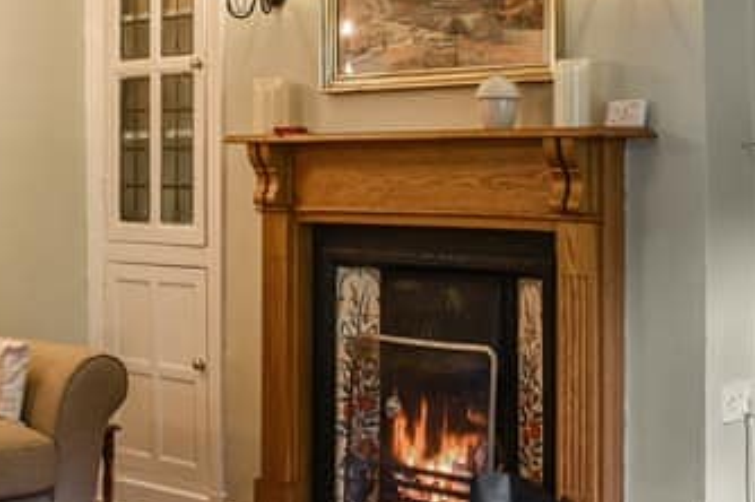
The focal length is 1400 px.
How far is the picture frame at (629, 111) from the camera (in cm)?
379.3
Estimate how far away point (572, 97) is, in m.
3.83
